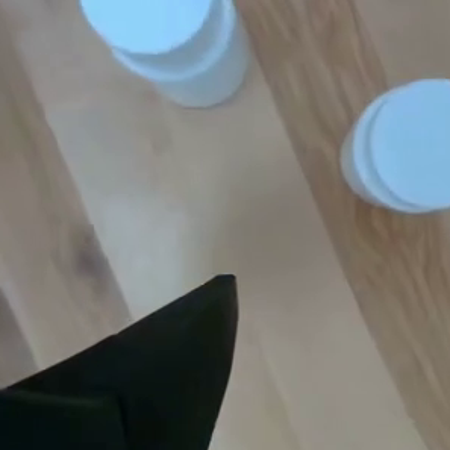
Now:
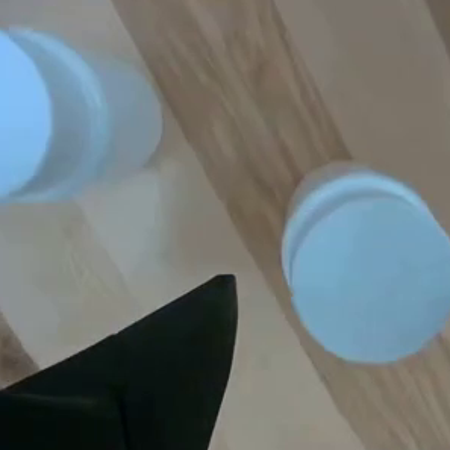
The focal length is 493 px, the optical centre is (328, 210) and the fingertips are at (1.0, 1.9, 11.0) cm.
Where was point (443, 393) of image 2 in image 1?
out of view
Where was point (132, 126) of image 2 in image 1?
[237, 48]
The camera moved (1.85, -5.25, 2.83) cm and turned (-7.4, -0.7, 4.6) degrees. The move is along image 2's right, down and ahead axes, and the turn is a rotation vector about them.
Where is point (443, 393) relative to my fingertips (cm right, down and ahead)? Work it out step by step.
Match in image 1: out of view, so can't triangulate
Depth ≈ 18.3 cm
Right of the camera = (x - centre x) · depth / focal length = (443 - 328) · 18.3 / 493 = 4.3 cm
Down from the camera = (y - centre y) · depth / focal length = (393 - 210) · 18.3 / 493 = 6.8 cm
Offset = (right, down, depth) - fingertips = (4.3, 6.8, 18.3) - (1.0, 1.9, 11.0) = (3.3, 4.9, 7.3) cm
Between the fingers? no
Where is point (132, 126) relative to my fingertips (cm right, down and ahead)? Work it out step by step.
Match in image 1: (237, 48)
Lens distortion: small
Without the rotation = (237, 48) rotated by (7.4, 0.7, -4.6) degrees = (223, -17)
Disparity in y = -17 - 126 = -143 px
Pixels from centre = -17 - 210 = -227 px
Depth = (focal length · move down - pixels from centre · move ahead) / disparity = (493 · (-5.25) - (-227) · 2.83) / (-143) = (-2588.25 - (-642.41)) / (-143) = -1945.84 / (-143) = 13.6 cm
Right of the camera = (x - centre x) · depth / focal length = (132 - 328) · 13.6 / 493 = -5.4 cm
Down from the camera = (y - centre y) · depth / focal length = (126 - 210) · 13.6 / 493 = -2.3 cm
Offset = (right, down, depth) - fingertips = (-5.4, -2.3, 13.6) - (1.0, 1.9, 11.0) = (-6.4, -4.2, 2.6) cm
Between the fingers? no
